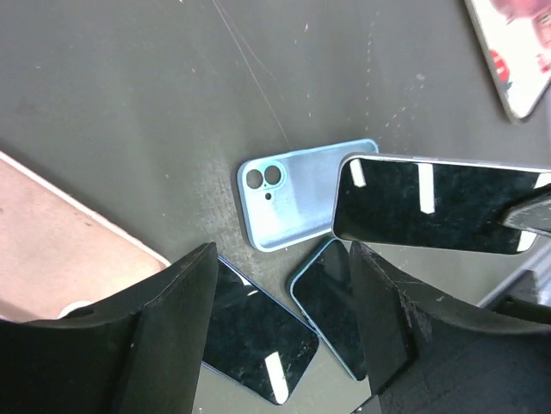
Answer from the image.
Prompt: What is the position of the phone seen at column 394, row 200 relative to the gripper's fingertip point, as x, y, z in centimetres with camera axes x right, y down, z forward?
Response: (7.8, -2.4, 8.2)

